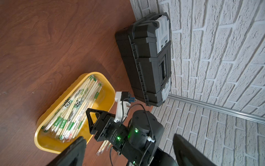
1. Is the gripper's aim off the black toolbox at (147, 57) by no more than 41 mm? Reply YES or NO.
NO
2. Measured only along the gripper's pointing direction, how far away from the fingertips is the black toolbox at (147, 57) (mm)? A rough figure will do.
312
